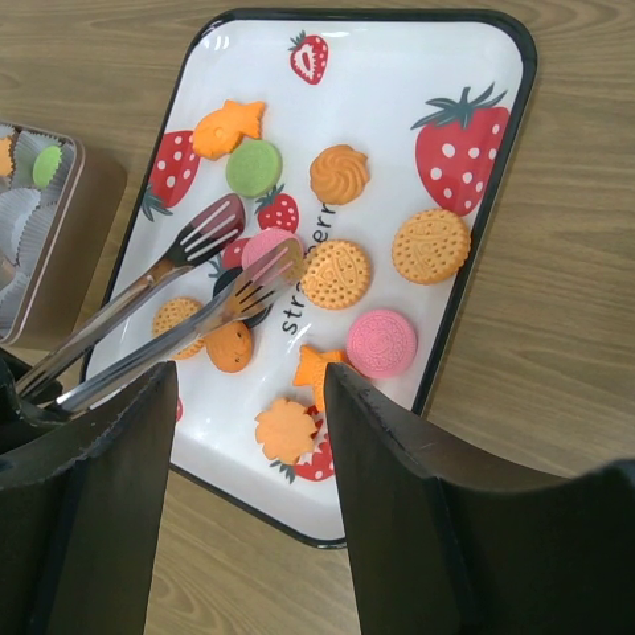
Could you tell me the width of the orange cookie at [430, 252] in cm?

The breadth of the orange cookie at [430, 252] is about 4.6 centimetres.

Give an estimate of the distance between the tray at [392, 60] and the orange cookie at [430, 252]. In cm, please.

The distance of the tray at [392, 60] from the orange cookie at [430, 252] is about 14.6 centimetres.

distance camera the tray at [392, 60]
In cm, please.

The distance between the lens and the tray at [392, 60] is 35.3 centimetres.

